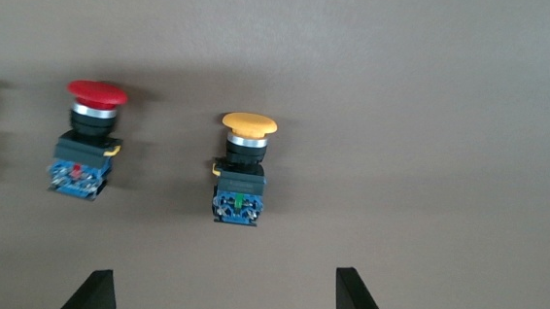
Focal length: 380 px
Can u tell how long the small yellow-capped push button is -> approximately 3.6 centimeters
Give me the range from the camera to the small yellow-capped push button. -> approximately 26.4 centimeters
